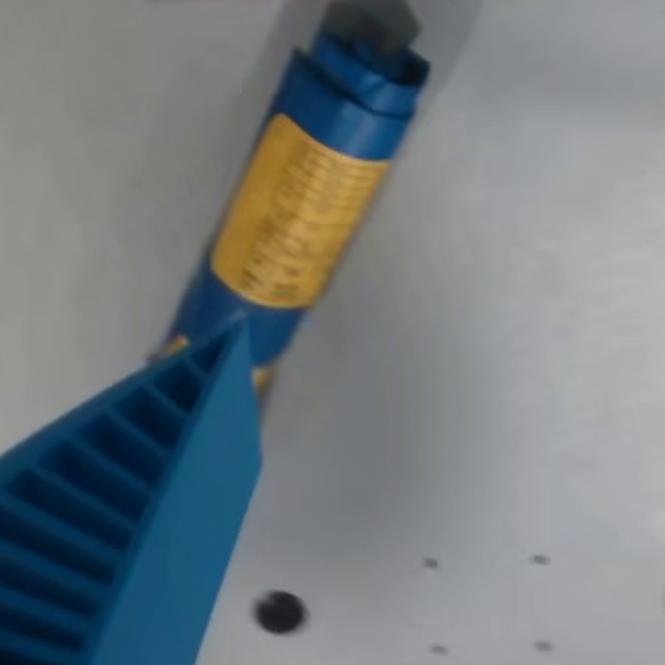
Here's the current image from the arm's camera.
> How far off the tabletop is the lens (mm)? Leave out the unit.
333
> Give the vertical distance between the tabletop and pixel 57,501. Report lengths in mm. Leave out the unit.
239
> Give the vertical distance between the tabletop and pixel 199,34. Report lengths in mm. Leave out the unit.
0
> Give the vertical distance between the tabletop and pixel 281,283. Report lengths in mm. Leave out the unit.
33
